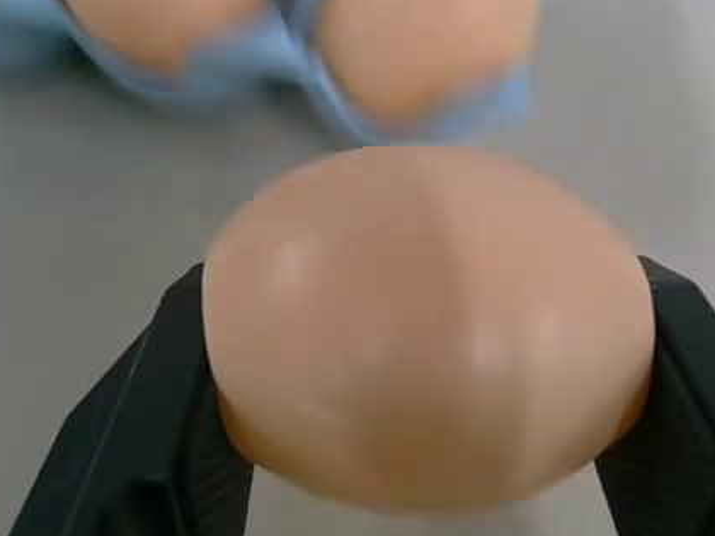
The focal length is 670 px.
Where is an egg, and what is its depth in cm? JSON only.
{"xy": [429, 325], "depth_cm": 6.1}
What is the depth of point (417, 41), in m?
0.120
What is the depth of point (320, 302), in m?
0.063
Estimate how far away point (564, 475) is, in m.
0.067
